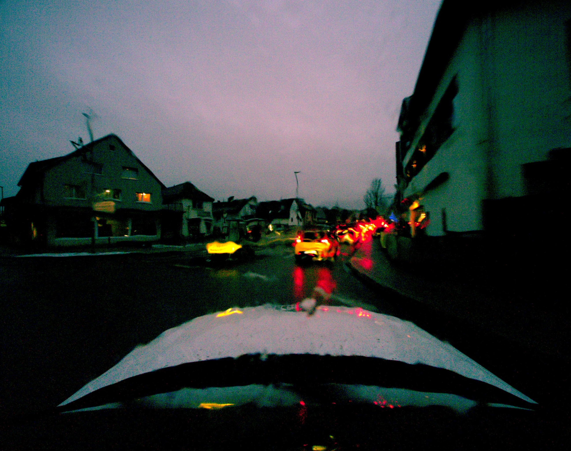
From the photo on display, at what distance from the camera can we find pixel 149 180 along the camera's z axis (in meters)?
27.3

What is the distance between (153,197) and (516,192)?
106 ft

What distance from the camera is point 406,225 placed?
63.6 feet

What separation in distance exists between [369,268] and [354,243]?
45.7 ft

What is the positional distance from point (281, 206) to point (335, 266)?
53.6 meters

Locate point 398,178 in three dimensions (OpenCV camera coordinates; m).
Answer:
(12.17, -5.11, 23.90)

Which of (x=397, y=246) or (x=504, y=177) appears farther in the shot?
(x=397, y=246)

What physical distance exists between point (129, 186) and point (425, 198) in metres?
30.1

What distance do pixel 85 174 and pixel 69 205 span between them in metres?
3.58

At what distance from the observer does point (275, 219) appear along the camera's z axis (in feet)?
197

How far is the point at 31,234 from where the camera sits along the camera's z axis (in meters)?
32.7

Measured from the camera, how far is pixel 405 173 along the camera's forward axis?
19.1 metres

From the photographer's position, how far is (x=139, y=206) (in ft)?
86.3

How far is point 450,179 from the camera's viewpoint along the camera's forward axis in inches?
310

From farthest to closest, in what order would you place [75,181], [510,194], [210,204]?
[210,204]
[75,181]
[510,194]

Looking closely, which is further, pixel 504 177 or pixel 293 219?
pixel 293 219

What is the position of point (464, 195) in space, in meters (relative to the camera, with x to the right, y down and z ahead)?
(5.51, -0.90, 6.74)

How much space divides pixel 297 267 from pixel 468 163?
636cm

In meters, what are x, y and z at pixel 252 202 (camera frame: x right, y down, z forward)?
(-8.02, -4.57, 46.59)

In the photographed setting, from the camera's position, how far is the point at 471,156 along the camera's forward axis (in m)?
6.12

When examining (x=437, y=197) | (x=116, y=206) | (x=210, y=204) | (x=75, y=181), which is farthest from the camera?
(x=210, y=204)

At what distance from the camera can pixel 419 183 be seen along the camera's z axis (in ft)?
43.3
